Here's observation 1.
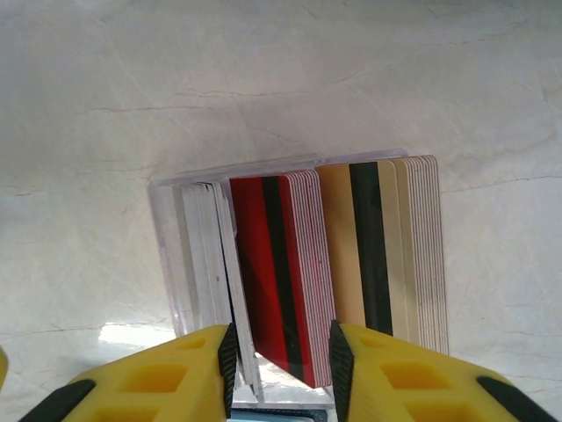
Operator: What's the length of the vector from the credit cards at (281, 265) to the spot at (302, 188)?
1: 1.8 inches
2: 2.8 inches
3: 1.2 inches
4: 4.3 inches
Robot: 3
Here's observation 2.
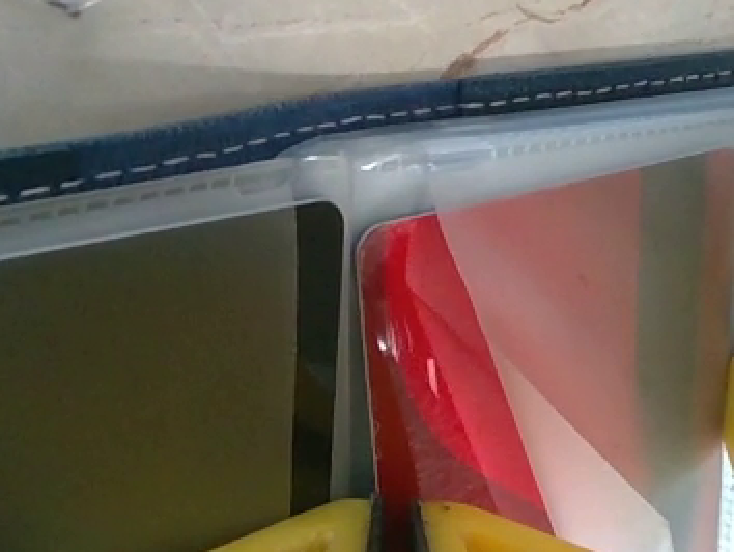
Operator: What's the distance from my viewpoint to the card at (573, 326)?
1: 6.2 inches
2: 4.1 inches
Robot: 2
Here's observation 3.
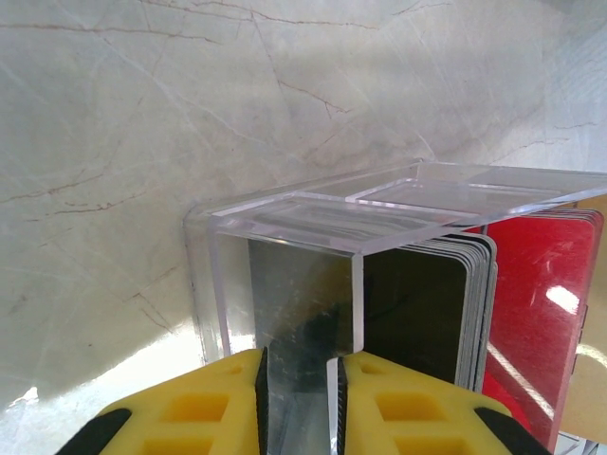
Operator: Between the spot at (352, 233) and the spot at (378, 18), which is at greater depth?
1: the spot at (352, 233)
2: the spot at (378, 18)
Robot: 2
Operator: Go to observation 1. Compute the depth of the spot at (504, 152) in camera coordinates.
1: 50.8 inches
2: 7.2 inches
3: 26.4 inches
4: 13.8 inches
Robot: 2
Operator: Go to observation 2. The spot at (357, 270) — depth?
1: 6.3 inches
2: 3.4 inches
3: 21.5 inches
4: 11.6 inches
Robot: 2
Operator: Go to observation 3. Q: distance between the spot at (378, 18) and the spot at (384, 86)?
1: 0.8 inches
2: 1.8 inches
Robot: 1
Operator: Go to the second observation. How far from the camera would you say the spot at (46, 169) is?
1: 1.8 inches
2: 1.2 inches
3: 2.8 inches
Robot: 3
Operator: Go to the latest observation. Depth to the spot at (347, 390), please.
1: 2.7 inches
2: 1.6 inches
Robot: 1
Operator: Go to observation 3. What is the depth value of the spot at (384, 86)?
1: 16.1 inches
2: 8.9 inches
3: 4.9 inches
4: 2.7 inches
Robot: 3
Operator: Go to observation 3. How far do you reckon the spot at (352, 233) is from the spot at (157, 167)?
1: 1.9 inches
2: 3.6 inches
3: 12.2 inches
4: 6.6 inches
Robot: 1
